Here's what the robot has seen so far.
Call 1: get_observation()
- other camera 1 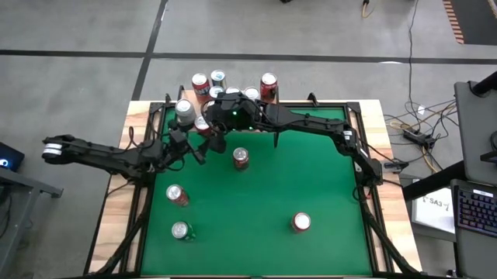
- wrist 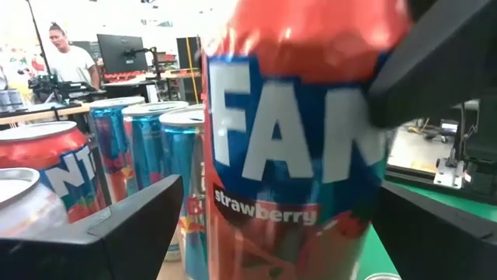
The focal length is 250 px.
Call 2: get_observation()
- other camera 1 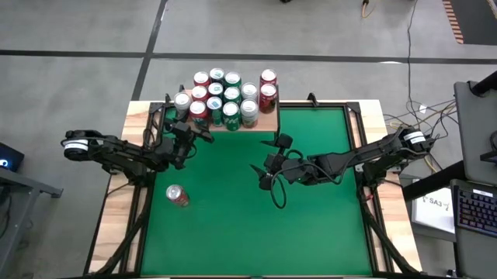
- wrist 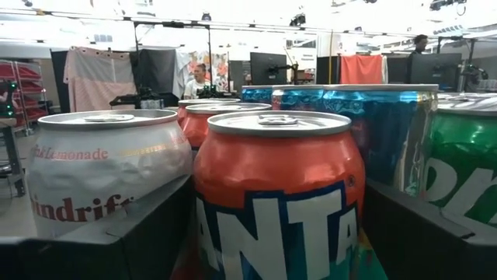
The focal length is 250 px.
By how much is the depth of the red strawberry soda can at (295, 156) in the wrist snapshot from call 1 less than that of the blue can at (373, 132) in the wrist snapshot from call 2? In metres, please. 0.044
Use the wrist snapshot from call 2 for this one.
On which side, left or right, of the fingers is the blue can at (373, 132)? right
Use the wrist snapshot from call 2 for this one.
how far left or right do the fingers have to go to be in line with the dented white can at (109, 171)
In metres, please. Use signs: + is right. -0.056
